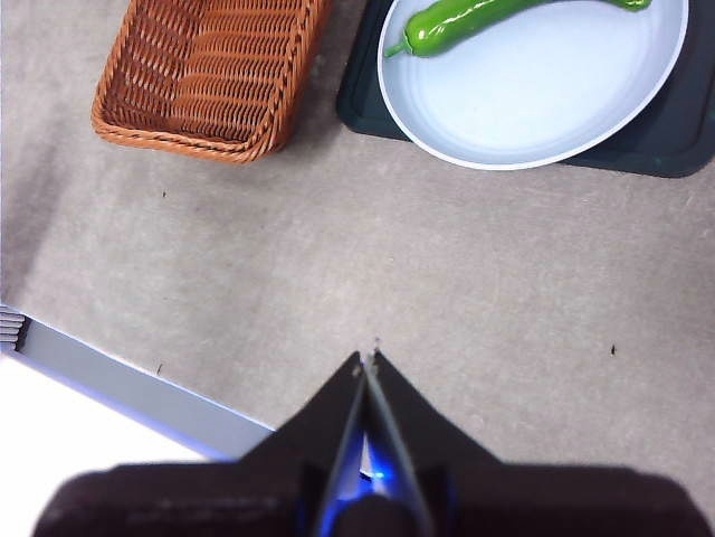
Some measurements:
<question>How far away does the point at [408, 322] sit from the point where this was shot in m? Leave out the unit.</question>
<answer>0.356</answer>
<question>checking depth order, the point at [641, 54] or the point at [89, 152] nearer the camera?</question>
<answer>point at [641, 54]</answer>
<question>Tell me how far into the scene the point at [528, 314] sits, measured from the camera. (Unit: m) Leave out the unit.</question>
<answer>0.328</answer>
